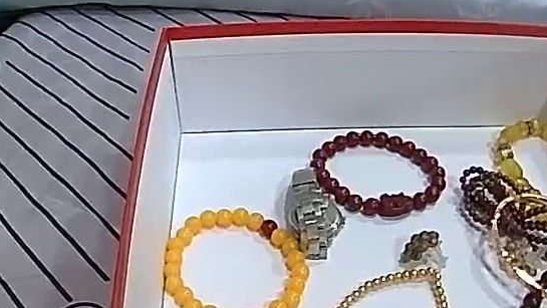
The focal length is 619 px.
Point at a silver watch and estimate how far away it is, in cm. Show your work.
Pixel: (313, 212)
Endpoints: (290, 181), (331, 246)
Apparent size = √((331 − 290)² + (246 − 181)²) = 77 px
True size ≈ 3.4 cm
Distance = focal length × true size ÷ apparent size = 619 × 3.4 ÷ 77 = 27.3 cm
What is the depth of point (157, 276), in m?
0.243
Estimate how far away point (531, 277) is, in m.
0.237
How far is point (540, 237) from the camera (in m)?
0.253
